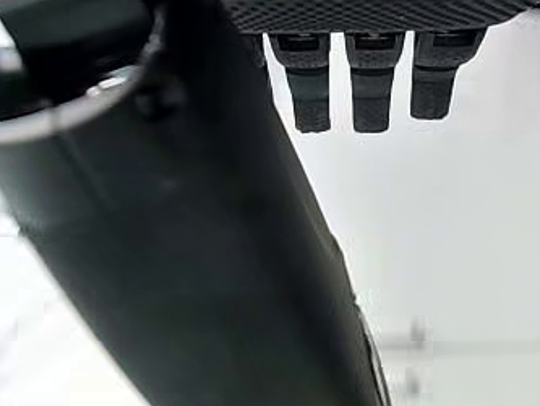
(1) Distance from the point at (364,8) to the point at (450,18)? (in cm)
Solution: About 1.5cm.
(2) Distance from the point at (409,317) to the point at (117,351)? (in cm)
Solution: About 58.2cm.
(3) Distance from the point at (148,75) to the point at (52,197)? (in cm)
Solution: About 1.6cm.
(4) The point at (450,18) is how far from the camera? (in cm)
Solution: About 8.0cm.
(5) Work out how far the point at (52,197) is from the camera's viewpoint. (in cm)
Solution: About 5.2cm.
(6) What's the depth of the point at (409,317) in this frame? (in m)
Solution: About 0.600m.
